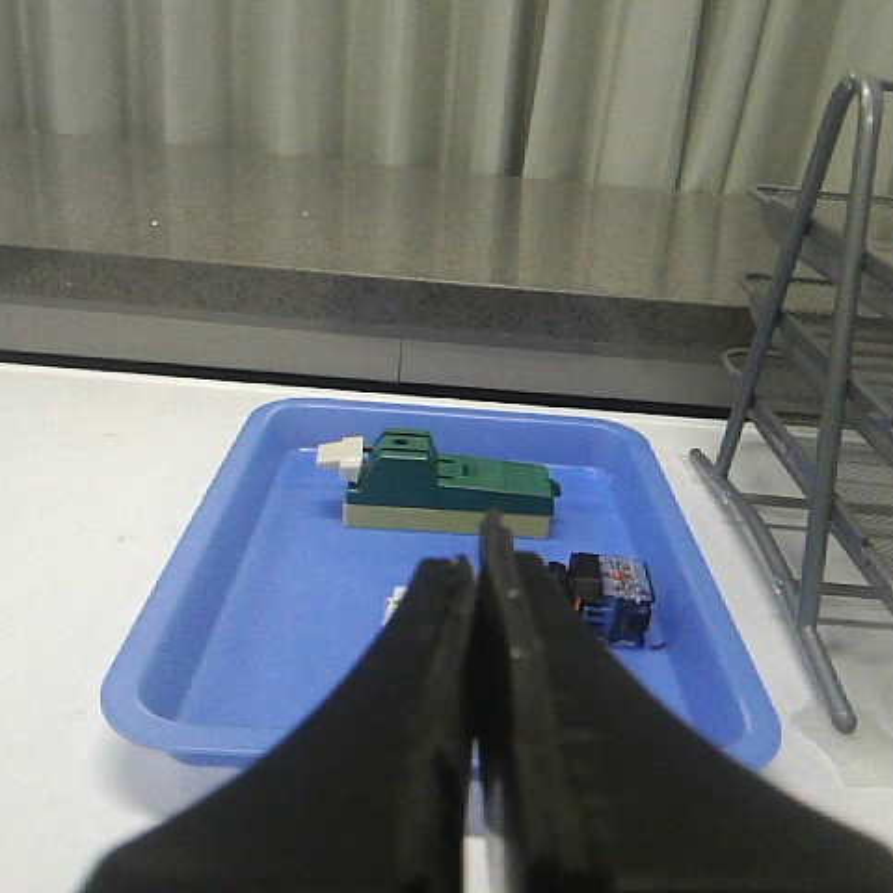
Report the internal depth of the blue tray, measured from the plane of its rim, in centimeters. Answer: 3
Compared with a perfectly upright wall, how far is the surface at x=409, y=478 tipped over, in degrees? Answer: 3
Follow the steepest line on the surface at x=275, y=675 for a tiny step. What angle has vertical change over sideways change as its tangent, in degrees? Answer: 1
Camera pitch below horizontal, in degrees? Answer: 25
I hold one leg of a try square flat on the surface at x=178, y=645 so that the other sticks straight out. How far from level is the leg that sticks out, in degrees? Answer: 27
